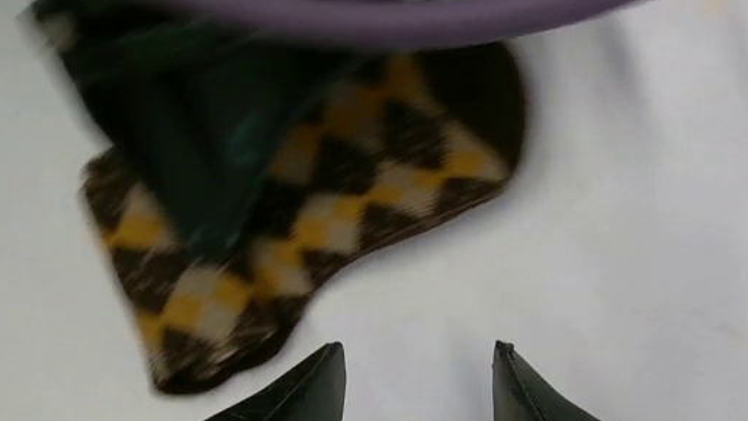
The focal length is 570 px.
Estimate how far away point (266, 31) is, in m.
0.154
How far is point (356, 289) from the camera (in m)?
0.249
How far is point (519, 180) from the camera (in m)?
0.245
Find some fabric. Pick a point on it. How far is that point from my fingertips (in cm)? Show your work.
Where the fingertips would meet: pixel (417, 360), depth ≈ 14.9 cm
Fabric: pixel (414, 140), depth ≈ 23.5 cm
Forward = object depth - fingertip depth = 23.5 - 14.9 = 8.6 cm
Right of the fingertips ≈ -0.4 cm
Down from the fingertips ≈ -8.0 cm
Distance = √(forward² + right² + down²) = √(8.6² + (-0.4)² + (-8.0)²) = 11.8 cm
